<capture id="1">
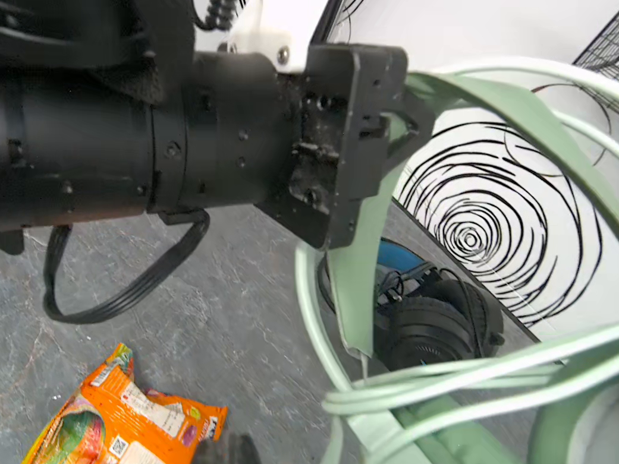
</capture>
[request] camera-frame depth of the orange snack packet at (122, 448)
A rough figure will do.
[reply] 31 centimetres
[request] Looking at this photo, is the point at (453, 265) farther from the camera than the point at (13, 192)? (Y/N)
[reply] Y
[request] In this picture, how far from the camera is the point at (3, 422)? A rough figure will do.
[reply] 31 centimetres
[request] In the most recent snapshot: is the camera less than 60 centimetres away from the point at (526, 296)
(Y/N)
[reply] N
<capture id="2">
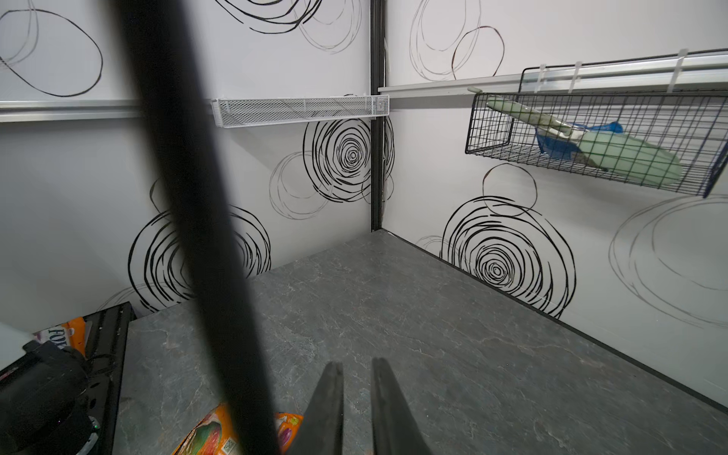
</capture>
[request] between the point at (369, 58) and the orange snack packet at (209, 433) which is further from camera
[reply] The point at (369, 58)
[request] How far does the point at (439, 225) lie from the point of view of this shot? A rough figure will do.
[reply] 76 centimetres
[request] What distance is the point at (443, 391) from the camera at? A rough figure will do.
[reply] 39 centimetres
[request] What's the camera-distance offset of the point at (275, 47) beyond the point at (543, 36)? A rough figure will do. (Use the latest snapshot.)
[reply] 15 centimetres
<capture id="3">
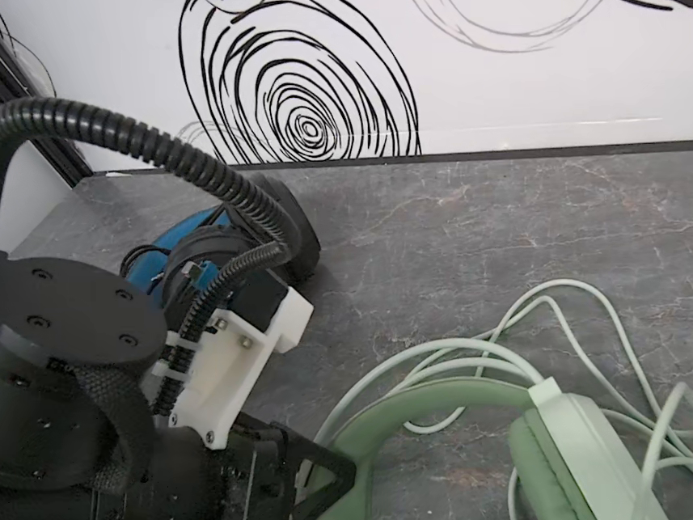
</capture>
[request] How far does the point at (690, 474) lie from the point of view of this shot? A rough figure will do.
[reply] 28 centimetres
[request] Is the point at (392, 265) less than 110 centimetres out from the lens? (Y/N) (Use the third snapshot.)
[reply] Y
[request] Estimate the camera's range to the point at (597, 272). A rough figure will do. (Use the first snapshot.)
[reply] 64 centimetres
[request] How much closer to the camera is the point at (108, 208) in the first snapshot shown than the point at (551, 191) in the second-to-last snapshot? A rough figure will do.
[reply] 39 centimetres
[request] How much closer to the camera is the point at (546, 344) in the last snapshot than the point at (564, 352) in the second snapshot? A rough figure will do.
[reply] 7 centimetres
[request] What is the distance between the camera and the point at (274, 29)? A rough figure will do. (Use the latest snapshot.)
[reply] 65 centimetres
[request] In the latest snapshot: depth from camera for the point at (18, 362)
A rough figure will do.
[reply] 19 centimetres
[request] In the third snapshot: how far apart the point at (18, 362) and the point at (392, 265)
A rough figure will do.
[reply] 35 centimetres
